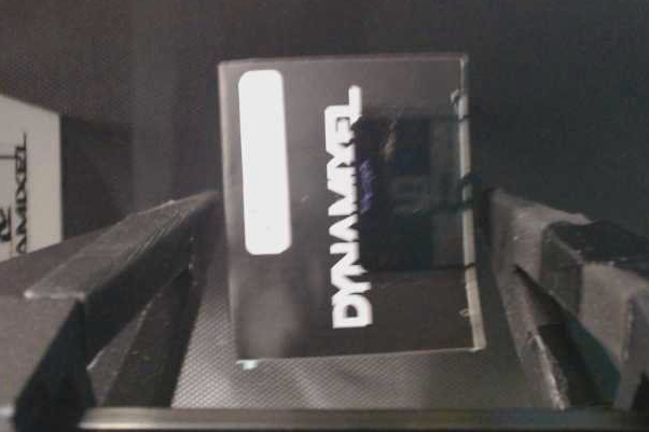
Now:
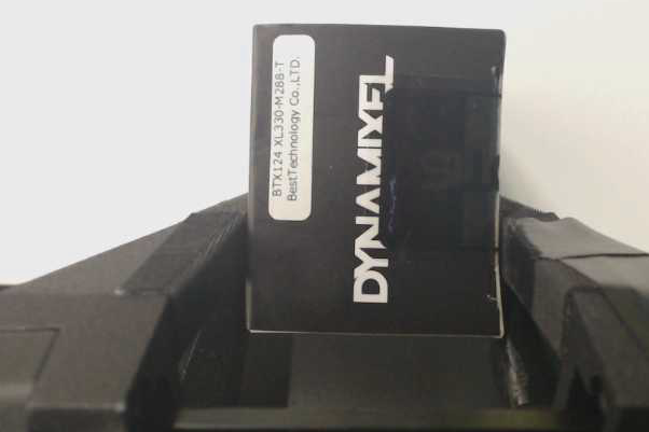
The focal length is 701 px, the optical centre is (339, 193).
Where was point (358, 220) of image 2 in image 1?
moved
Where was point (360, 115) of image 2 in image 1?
moved
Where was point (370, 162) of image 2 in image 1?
moved
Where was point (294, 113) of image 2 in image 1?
moved
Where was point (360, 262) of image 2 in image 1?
moved
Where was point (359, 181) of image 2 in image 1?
moved
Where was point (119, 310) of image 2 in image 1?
on the gripper
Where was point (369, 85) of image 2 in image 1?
moved
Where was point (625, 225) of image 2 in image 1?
out of view
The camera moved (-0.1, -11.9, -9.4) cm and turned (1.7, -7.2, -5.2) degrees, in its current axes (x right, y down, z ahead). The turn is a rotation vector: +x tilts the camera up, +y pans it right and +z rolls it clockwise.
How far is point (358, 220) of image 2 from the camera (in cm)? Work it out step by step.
Match in image 1: it moved, so can't triangulate
Estimated depth: about 13.8 cm
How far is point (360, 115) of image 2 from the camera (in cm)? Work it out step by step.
Match in image 1: it moved, so can't triangulate
Estimated depth: about 13.8 cm
